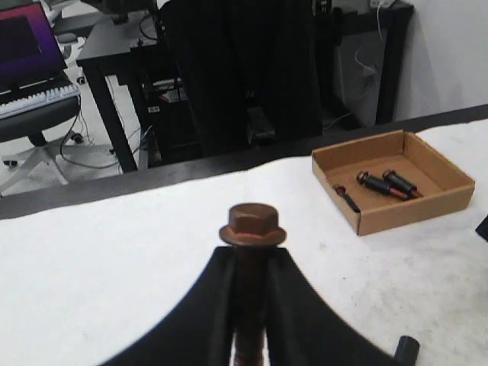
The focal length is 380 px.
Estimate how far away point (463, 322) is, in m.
0.358
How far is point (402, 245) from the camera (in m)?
0.443
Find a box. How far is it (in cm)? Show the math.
Position in the image: (450, 200)
Edge pixels: (329, 195), (454, 164)
Apparent size = sqrt((454 - 329)^2 + (195 - 164)^2) = 129 px
Real size: about 16.8 cm
Depth = focal length * real size / apparent size = 380 * 16.8 / 129 = 49.5 cm
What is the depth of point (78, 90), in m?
1.673
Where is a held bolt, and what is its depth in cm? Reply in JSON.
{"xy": [252, 226], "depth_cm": 10.8}
